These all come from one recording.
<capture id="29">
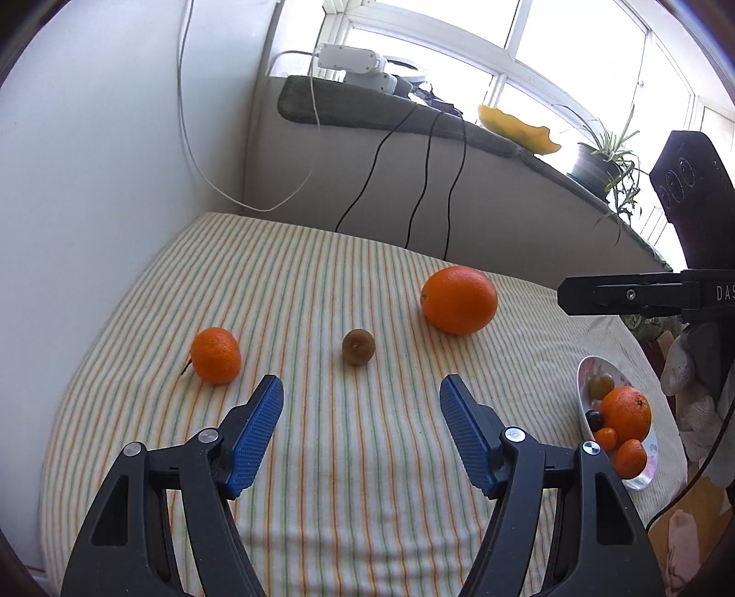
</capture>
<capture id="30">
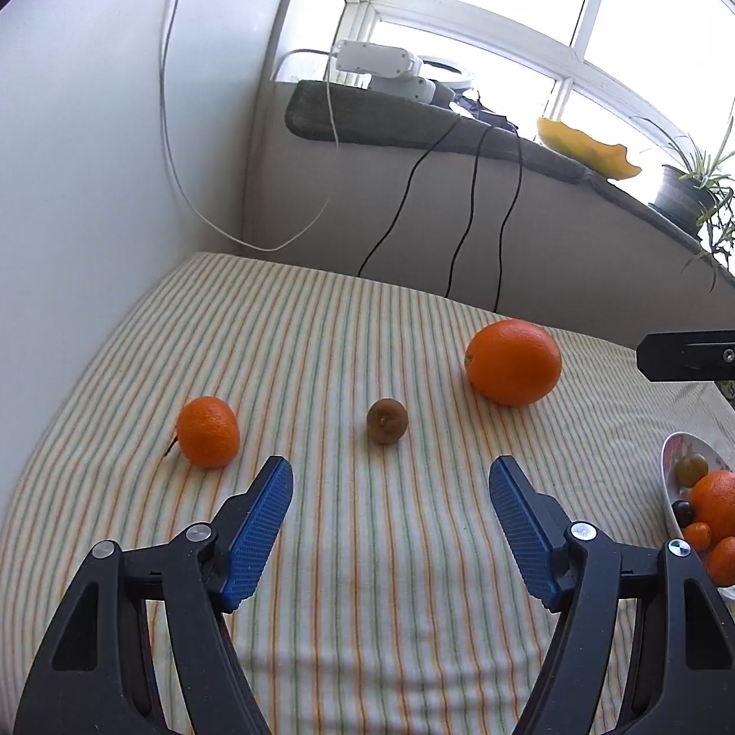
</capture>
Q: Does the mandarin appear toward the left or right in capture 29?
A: left
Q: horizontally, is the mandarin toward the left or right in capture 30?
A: left
